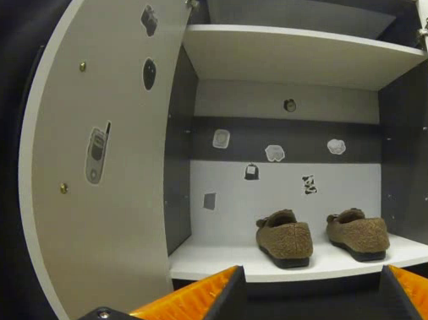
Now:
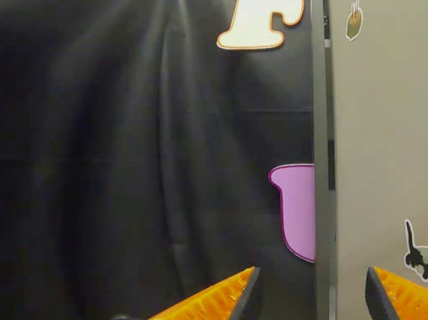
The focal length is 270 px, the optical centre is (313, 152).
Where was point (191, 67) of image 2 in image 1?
hidden
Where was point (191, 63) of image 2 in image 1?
hidden
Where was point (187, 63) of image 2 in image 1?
hidden
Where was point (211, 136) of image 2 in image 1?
hidden
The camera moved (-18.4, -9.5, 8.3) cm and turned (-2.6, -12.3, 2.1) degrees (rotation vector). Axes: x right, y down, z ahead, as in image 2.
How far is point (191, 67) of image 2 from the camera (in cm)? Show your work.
Match in image 1: hidden, so can't triangulate
Depth ≈ 64.8 cm
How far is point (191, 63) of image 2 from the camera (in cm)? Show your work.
Match in image 1: hidden, so can't triangulate
Depth ≈ 64.8 cm
